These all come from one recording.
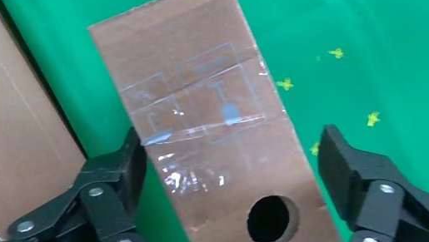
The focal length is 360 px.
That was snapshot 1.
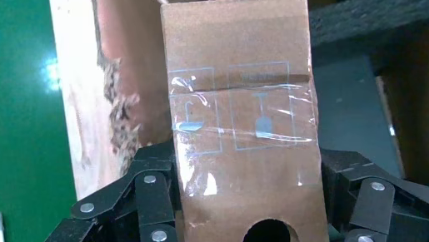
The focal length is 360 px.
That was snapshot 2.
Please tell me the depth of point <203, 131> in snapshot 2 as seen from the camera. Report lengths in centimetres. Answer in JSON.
{"value_cm": 13.8}
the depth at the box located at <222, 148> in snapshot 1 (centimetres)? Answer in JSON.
{"value_cm": 14.3}
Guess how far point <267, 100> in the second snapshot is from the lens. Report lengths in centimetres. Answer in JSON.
{"value_cm": 13.8}
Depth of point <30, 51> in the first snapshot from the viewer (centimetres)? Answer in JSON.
{"value_cm": 34.1}
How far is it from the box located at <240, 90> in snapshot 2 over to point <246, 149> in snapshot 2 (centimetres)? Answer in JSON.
{"value_cm": 2.3}
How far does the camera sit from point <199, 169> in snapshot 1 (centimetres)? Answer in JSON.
{"value_cm": 14.2}
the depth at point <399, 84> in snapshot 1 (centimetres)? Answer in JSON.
{"value_cm": 37.8}
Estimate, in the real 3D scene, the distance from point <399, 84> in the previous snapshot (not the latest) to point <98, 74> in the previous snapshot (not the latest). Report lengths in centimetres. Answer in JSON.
{"value_cm": 30.2}
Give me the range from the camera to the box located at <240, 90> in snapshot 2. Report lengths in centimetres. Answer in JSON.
{"value_cm": 13.8}
